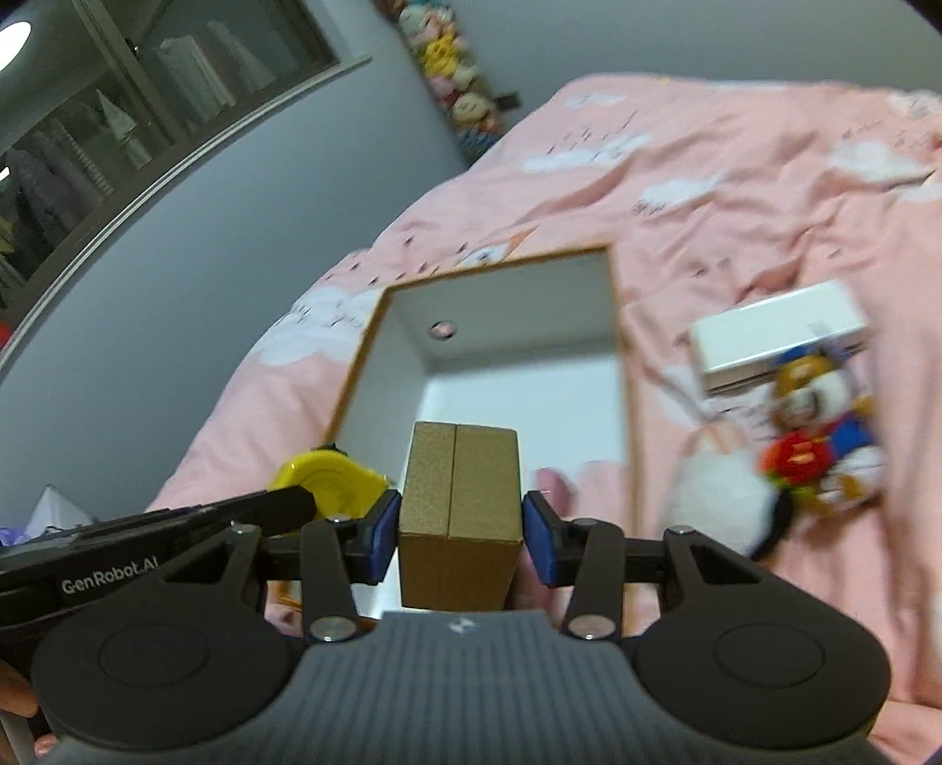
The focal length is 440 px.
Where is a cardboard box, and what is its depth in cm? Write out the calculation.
Location: (459, 521)
Edges: (400, 513), (521, 522)
Apparent size = √((521 - 400)² + (522 - 513)²) = 121 px
True size ≈ 3.6 cm
Depth = focal length × true size / apparent size = 440 × 3.6 / 121 = 13.1 cm
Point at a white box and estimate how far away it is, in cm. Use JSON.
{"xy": [534, 359], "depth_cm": 45.6}
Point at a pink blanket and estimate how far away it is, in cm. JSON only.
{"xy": [724, 195], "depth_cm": 43.2}
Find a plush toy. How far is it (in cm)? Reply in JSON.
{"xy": [825, 463], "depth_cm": 21.9}
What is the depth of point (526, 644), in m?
0.051
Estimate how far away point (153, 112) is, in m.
0.988
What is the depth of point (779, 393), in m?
0.272
